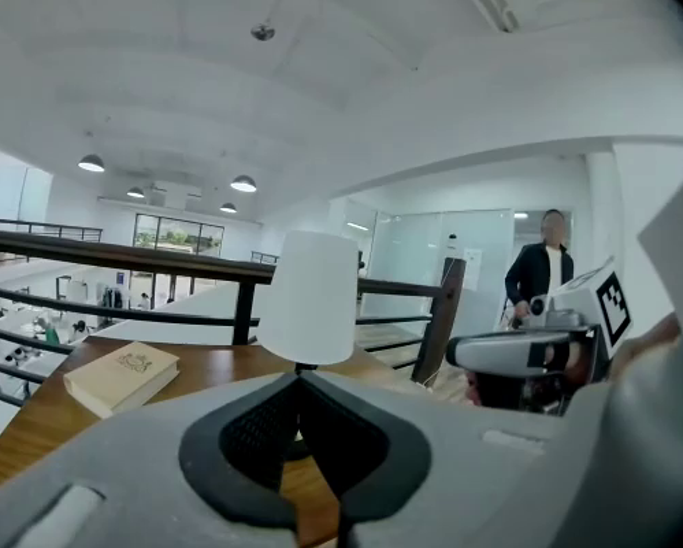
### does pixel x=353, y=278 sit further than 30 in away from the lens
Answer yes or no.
No

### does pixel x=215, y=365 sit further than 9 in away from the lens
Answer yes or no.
Yes

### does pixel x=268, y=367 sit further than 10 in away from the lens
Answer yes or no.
Yes

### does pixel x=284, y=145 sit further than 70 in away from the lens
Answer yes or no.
Yes

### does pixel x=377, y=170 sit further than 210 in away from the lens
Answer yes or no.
No

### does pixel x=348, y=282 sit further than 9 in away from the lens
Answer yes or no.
Yes

